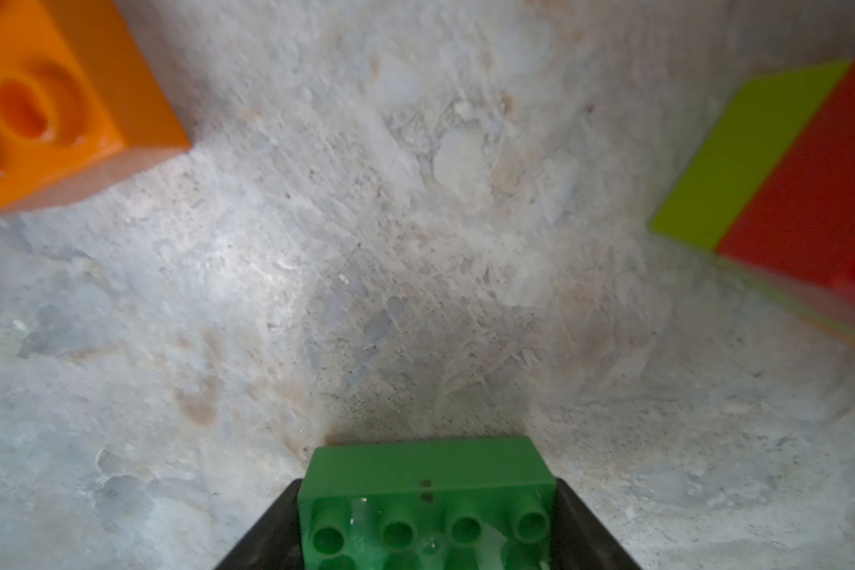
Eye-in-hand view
the orange lego brick at 63,121 in-plane TCP correction = left by 5.7 cm, up by 8.7 cm
fingertips → the dark green lego brick at 415,512 = 1.4 cm
